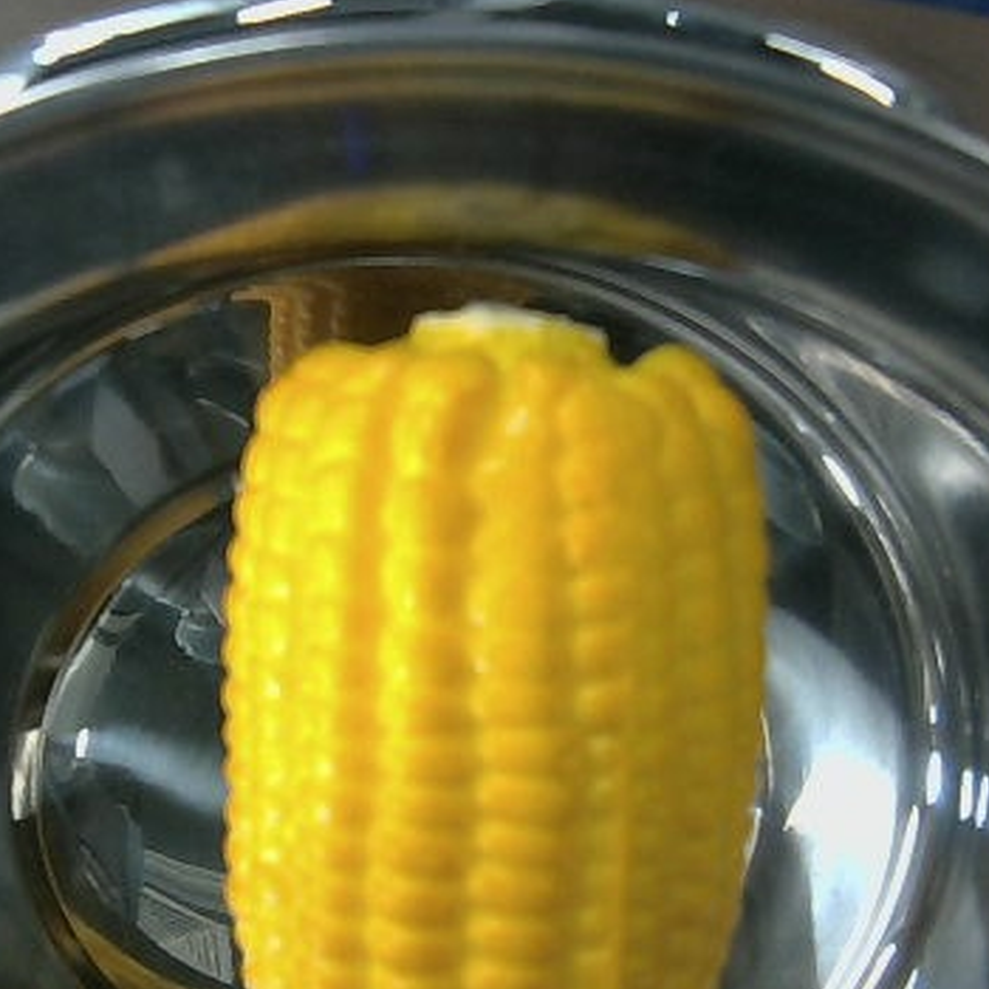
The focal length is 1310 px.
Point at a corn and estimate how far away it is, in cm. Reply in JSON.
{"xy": [495, 651], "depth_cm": 10.6}
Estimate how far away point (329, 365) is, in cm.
11.6
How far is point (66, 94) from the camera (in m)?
0.117
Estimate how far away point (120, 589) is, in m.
0.218
